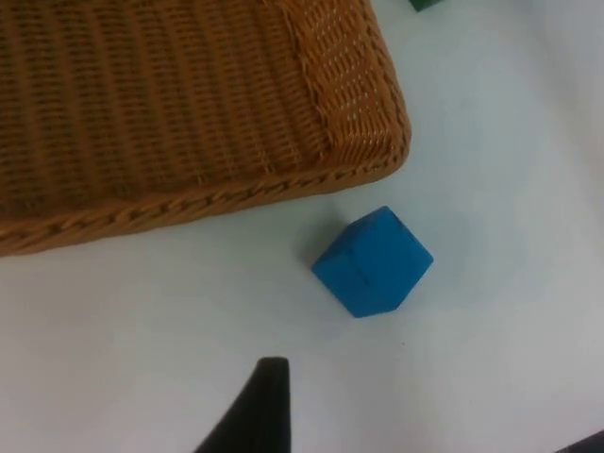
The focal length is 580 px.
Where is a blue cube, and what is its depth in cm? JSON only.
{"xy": [374, 262], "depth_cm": 35.7}
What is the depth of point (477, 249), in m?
0.461
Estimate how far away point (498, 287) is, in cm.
46.0
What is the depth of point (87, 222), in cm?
27.7
